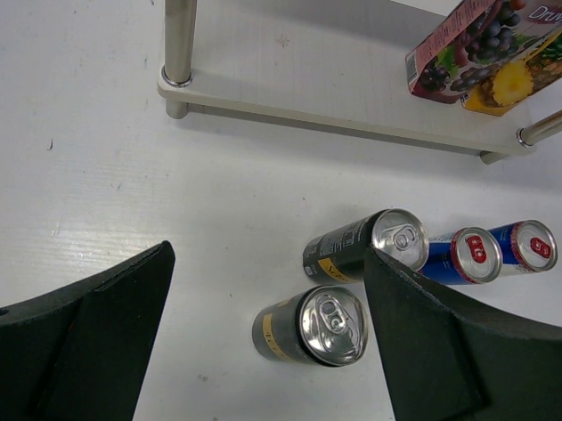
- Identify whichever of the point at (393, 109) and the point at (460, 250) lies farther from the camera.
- The point at (393, 109).
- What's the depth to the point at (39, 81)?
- About 0.371 m.
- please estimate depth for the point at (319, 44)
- About 0.412 m.
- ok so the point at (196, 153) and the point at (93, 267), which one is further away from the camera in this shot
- The point at (196, 153).
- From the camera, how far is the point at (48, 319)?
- About 0.072 m.
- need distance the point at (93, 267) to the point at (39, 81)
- About 0.211 m.
